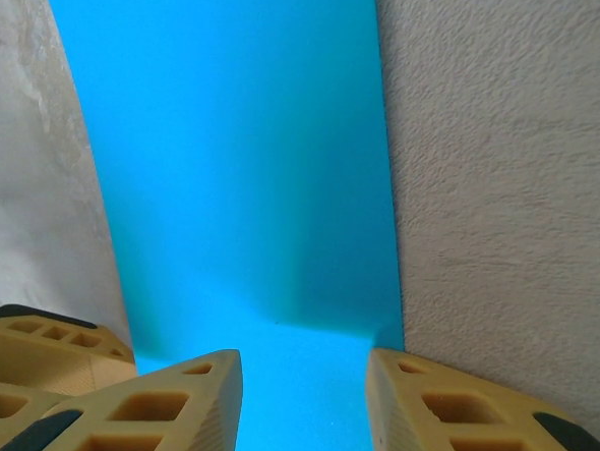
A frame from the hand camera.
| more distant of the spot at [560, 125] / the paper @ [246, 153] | the paper @ [246, 153] |
